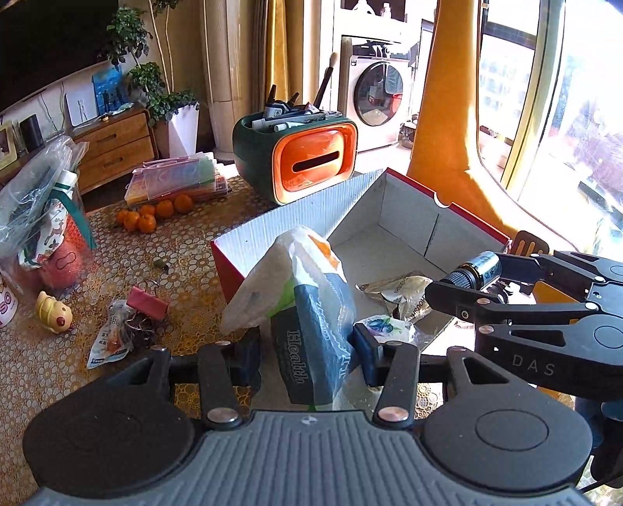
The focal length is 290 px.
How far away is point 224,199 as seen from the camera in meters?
0.54

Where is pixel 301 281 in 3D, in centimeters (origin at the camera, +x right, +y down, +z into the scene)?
(-0.2, 0.8, 10.8)

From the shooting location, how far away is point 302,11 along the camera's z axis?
110.2cm

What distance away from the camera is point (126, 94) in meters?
1.31

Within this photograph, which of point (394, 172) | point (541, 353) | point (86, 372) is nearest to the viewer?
point (541, 353)

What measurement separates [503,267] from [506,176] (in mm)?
984

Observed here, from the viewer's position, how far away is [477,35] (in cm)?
42.7

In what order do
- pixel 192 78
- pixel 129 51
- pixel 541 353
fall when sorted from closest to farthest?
pixel 541 353 → pixel 129 51 → pixel 192 78

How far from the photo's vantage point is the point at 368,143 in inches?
76.10

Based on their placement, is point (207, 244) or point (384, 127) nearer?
point (207, 244)

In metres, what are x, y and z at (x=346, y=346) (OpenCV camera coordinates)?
(0.015, 0.034, 0.108)

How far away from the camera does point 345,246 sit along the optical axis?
432 millimetres

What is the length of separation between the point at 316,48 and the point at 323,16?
200 millimetres

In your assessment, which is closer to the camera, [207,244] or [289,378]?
[289,378]

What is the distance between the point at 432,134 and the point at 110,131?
150.6 centimetres

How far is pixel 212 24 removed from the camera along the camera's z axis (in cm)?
113.8

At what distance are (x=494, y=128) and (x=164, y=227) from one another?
2513mm

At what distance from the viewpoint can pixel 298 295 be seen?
0.10 meters

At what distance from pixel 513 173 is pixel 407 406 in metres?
1.13

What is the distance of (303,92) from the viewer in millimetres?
1439

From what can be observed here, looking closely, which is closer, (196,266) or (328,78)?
(196,266)

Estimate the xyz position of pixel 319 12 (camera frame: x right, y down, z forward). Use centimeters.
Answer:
(6.1, -129.0, 111.5)

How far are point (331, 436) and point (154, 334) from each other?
31.9 cm
